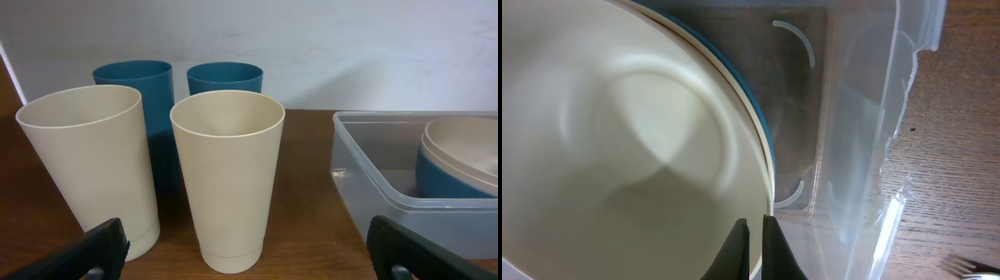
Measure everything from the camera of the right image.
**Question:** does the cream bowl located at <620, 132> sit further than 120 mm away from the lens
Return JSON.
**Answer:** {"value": true}

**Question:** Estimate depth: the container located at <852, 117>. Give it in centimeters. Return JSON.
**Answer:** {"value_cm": 18}

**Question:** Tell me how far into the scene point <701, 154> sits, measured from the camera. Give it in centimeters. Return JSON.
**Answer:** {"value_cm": 17}

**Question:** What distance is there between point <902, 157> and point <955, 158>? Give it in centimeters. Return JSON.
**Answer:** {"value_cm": 4}

